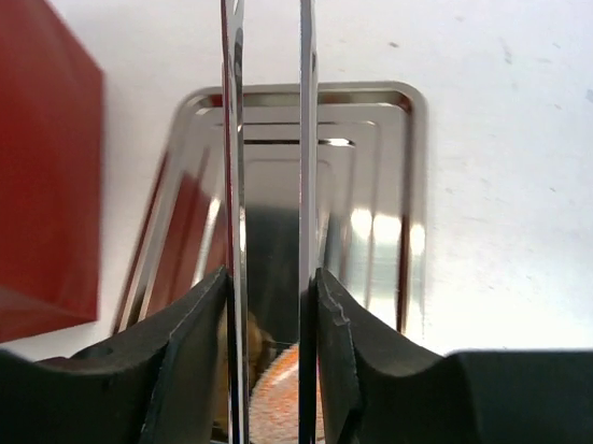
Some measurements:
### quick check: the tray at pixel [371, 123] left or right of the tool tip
right

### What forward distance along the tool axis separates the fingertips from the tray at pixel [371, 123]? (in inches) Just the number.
10.2

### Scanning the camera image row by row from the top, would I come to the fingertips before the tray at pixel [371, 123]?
no

